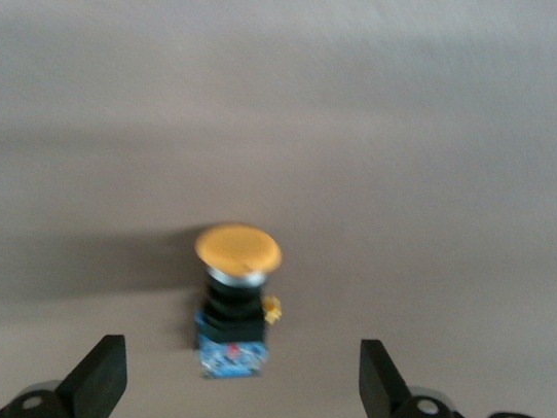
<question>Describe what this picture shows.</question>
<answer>A blurry object with a round orange-yellow top, a silver ring, a black middle and a blue patterned base sits on a plain greyish surface, with two black gripper fingers at the bottom of the view.</answer>
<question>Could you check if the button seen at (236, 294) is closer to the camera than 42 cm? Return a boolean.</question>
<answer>True</answer>
